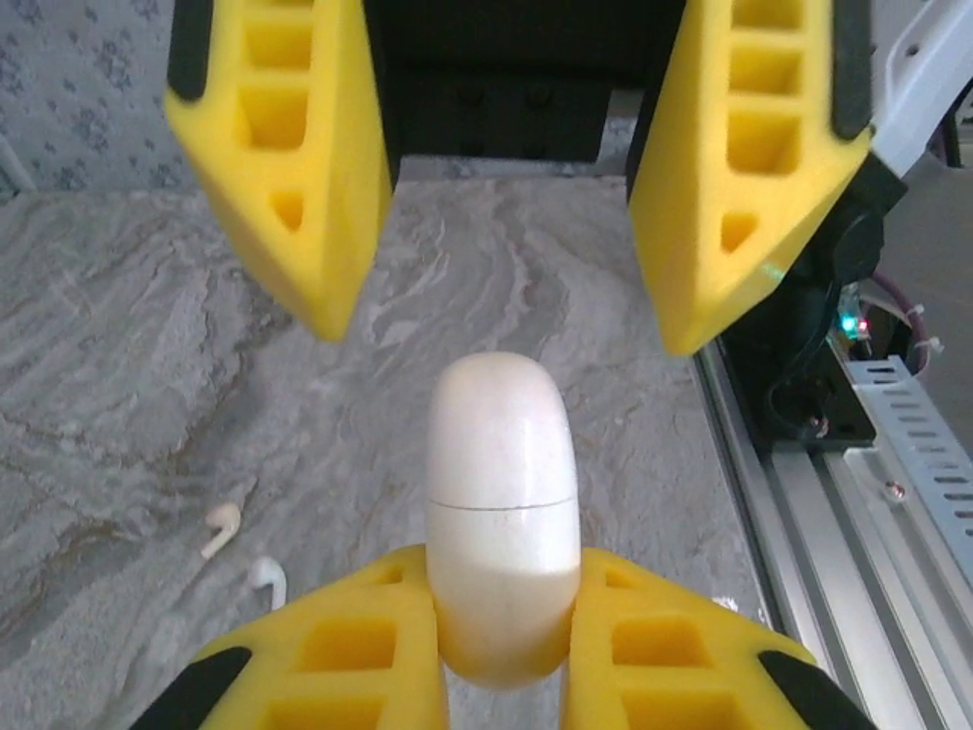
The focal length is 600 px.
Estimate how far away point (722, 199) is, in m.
0.084
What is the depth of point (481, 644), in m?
0.070
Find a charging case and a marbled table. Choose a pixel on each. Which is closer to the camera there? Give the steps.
Charging case: at (502, 472), depth ≈ 7.0 cm
Marbled table: at (122, 380), depth ≈ 41.1 cm
Comparison: 7.0 < 41.1
Closer to the camera: charging case
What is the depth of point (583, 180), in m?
0.590
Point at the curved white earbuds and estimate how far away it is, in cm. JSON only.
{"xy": [222, 528], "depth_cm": 32.2}
